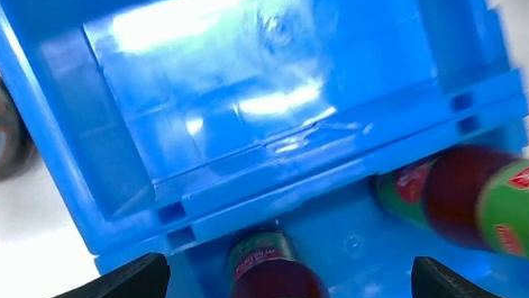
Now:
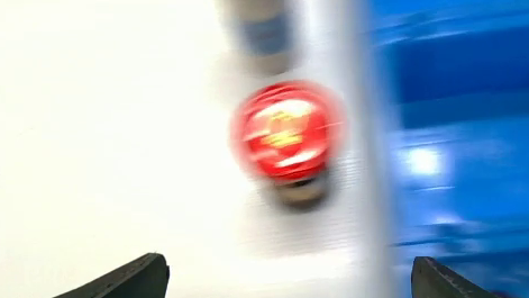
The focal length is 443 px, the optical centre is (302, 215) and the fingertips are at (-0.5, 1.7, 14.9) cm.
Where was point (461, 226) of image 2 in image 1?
[182, 202]
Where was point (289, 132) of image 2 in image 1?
out of view
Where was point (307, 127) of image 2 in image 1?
out of view
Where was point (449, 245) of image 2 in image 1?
[174, 236]
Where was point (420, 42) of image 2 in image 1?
out of view
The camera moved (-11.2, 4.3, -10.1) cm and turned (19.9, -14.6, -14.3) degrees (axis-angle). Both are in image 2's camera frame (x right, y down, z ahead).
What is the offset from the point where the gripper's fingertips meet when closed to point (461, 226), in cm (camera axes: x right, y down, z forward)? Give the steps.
Match in image 1: (182, 202)
Lens distortion: small
With the camera's turn undone = (182, 202) rotated by (-19.9, 14.6, 14.3) degrees = (283, 342)
Disparity in x = 283 - 461 = -178 px
Pixels from centre = 283 - 302 = -19 px
Depth = (focal length · move right - pixels from centre · move ahead) / disparity = (443 · (-11.2) - (-19) · (-10.1)) / (-178) = (-4961.6 - 191.9) / (-178) = -5153.5 / (-178) = 29.0 cm
Right of the camera = (x - centre x) · depth / focal length = (461 - 302) · 29.0 / 443 = 10.4 cm
Down from the camera = (y - centre y) · depth / focal length = (226 - 215) · 29.0 / 443 = 0.7 cm
Offset = (right, down, depth) - fingertips = (10.4, 0.7, 29.0) - (-0.5, 1.7, 14.9) = (10.9, -1.0, 14.1) cm
Between the fingers? no
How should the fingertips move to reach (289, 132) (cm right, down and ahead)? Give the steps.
Match in image 1: out of view, so can't triangulate
Estimated depth ≈ 27.7 cm
Right of the camera = (x - centre x) · depth / focal length = (289 - 302) · 27.7 / 443 = -0.8 cm
Down from the camera = (y - centre y) · depth / focal length = (132 - 215) · 27.7 / 443 = -5.2 cm
Offset = (right, down, depth) - fingertips = (-0.8, -5.2, 27.7) - (-0.5, 1.7, 14.9) = (-0.3, -6.9, 12.8) cm
Between the fingers? no
